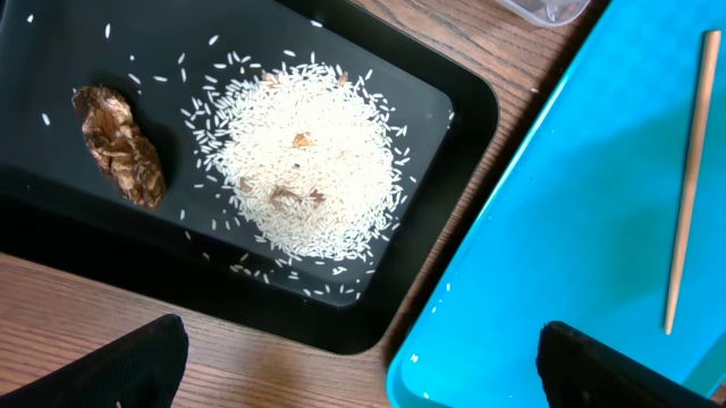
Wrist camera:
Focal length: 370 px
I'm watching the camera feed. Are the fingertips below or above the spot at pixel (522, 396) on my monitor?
Above
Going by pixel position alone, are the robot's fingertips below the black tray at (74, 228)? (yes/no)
Yes
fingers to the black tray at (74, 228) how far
8.4 inches
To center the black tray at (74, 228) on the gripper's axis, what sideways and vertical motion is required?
Left by 6.8 inches, then down by 1.4 inches
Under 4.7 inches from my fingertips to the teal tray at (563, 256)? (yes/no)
No
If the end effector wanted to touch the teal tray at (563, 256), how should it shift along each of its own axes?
Right by 6.1 inches, then down by 3.5 inches, then forward by 6.5 inches
